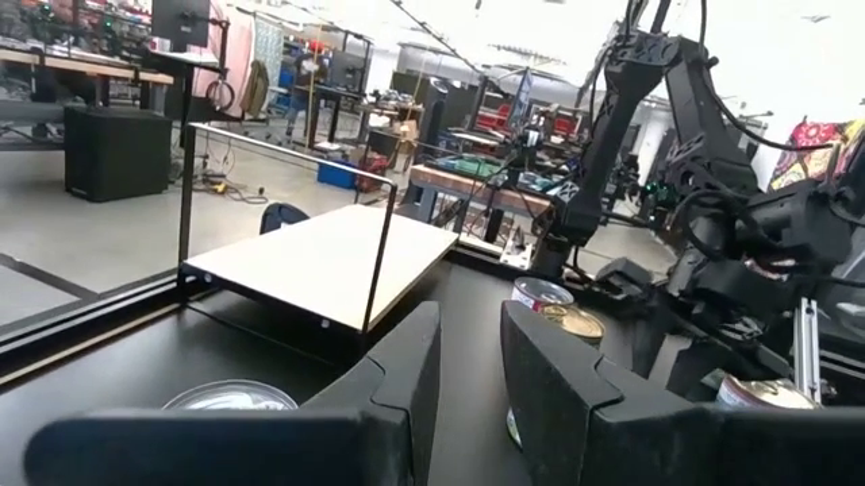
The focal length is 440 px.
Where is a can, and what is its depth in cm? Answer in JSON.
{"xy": [773, 393], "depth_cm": 46.1}
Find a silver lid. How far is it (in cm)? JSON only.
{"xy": [233, 393], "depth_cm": 28.8}
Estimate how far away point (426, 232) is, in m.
0.72
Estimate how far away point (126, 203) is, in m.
2.91
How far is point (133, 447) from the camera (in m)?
0.03
